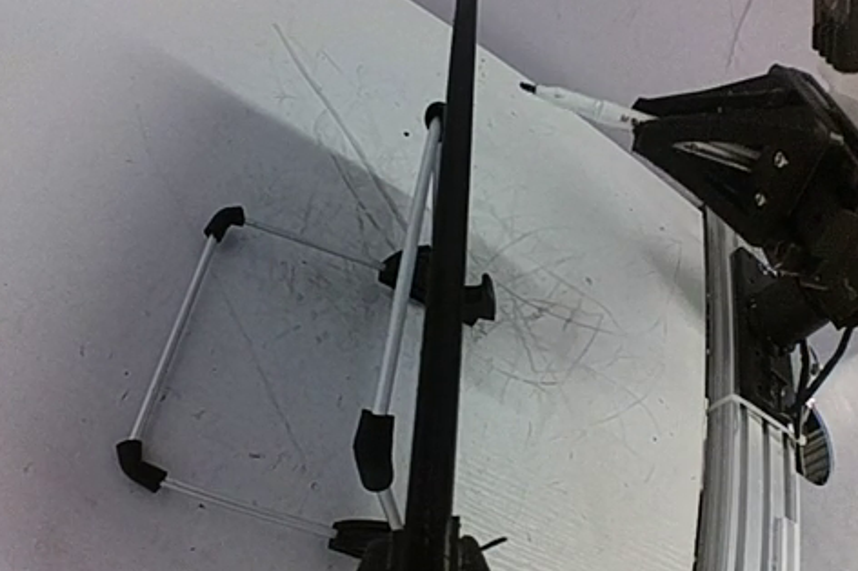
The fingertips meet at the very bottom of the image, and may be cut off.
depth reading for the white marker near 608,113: 24.8 cm
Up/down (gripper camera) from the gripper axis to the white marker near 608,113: Up
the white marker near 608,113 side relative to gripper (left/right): Right
